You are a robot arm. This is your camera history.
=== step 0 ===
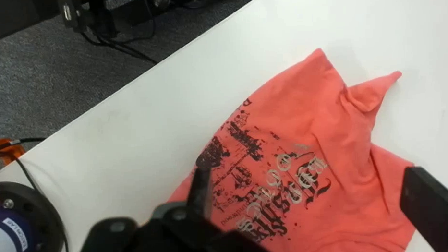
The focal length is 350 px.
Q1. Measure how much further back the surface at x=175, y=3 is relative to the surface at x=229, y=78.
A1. Roughly 0.634 metres farther from the camera.

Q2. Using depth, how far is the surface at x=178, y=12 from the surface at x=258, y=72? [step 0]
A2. About 0.794 metres.

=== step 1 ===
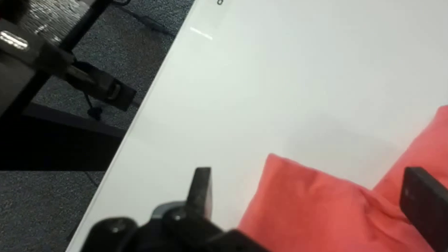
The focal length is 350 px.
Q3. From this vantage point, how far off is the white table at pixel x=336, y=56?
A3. It's 0.241 metres away.

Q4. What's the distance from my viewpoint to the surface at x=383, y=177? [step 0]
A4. The depth is 0.486 metres.

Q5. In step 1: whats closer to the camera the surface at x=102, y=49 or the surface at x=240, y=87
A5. The surface at x=240, y=87 sits closer.

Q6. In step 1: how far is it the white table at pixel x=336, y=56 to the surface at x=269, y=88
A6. Just about 0.051 metres.

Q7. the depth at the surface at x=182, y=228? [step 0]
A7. It's roughly 0.108 metres from the lens.

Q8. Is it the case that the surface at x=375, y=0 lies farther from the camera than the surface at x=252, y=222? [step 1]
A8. Yes

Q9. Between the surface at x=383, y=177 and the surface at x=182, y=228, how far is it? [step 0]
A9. It comes to 0.448 metres.

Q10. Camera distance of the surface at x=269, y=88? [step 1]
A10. 0.244 metres.

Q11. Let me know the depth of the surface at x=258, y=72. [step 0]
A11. 0.488 metres from the camera.

